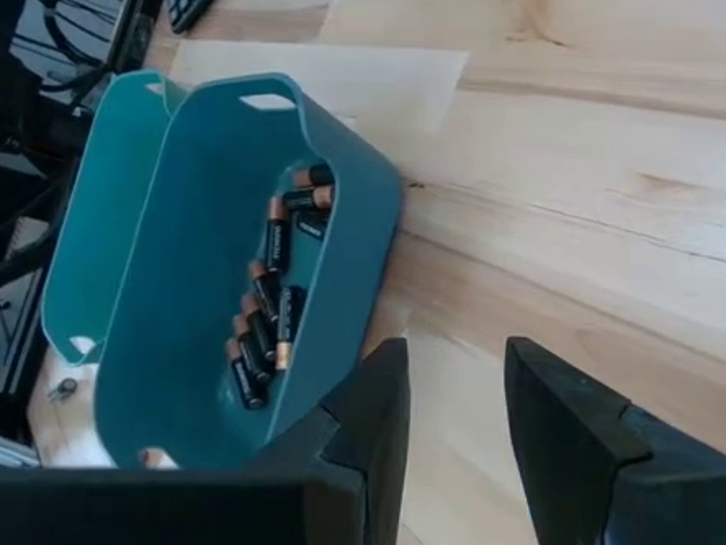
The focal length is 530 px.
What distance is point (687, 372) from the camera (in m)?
0.164

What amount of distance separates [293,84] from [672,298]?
0.168 meters

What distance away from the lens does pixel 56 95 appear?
67.6cm

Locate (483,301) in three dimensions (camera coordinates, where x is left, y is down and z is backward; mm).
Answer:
(-52, 13, -229)

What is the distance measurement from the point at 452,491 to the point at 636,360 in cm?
9.4

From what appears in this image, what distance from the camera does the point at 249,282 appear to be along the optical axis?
0.353 metres

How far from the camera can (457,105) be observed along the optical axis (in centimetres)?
26.5

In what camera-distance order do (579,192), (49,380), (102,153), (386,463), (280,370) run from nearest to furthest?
(386,463) < (579,192) < (280,370) < (102,153) < (49,380)

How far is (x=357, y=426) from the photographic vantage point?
0.229 ft

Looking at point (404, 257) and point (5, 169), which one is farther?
point (5, 169)

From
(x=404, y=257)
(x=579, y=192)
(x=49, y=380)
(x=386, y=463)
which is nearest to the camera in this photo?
(x=386, y=463)

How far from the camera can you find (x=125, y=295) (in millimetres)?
319

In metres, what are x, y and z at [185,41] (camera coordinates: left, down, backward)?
(0.185, -0.242, -0.572)

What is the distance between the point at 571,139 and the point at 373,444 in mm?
186

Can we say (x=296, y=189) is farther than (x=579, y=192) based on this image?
Yes

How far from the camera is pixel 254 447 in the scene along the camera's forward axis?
319 millimetres

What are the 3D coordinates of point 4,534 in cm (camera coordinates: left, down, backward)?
(2.5, 1.8, -3.8)

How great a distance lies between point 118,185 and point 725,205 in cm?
43.8

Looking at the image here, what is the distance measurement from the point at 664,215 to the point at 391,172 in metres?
0.131

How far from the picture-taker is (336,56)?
1.165ft

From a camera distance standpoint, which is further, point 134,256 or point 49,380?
point 49,380

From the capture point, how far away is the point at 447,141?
265 mm

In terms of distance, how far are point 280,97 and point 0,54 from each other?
0.448 m
